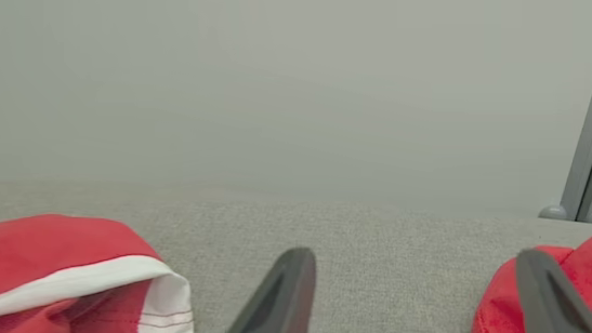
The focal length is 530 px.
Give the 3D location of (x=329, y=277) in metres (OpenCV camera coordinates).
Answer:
(0.019, 0.067, 0.323)

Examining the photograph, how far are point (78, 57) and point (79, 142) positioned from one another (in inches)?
4.47

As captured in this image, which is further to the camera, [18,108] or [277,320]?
[18,108]

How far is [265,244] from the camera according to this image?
361mm

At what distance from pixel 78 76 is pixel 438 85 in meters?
0.445

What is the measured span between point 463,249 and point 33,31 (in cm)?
60.9

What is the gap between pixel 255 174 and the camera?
760 mm

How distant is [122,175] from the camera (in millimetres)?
799

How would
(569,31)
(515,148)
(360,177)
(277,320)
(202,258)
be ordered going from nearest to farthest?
(277,320) → (202,258) → (569,31) → (515,148) → (360,177)

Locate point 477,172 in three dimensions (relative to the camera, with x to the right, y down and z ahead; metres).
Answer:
(0.240, 0.006, 0.691)

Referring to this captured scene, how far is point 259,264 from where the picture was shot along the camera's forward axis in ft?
1.114

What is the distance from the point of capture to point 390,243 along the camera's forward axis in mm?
362

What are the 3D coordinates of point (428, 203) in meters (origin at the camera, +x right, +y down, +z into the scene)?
(0.178, 0.051, 0.720)

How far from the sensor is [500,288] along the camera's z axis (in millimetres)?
258

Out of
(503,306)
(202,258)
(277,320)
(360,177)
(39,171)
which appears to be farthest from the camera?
(39,171)

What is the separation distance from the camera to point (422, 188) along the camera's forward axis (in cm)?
71.7

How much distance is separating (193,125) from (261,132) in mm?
87

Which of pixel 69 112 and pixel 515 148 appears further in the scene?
pixel 69 112

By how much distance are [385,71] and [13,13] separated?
17.41 inches

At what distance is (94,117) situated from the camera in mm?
773

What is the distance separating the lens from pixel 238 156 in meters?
0.753

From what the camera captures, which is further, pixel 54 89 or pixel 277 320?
pixel 54 89

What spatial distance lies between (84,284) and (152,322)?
0.122 feet
